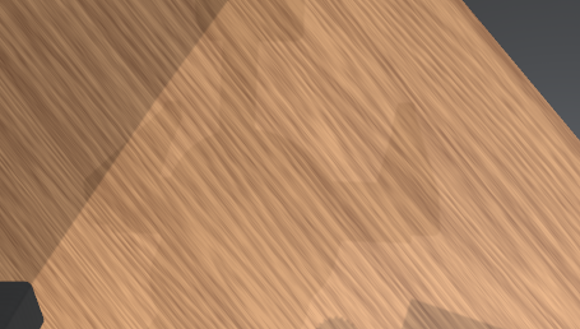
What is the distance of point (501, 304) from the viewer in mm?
332

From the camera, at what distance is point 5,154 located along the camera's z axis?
0.395m

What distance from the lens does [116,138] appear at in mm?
379

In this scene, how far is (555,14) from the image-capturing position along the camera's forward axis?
32.5cm

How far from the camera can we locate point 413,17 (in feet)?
1.119

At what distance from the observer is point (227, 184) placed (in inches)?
14.37

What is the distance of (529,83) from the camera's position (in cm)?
32.8

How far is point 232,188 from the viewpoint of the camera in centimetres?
36.4

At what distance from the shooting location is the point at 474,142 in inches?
13.17
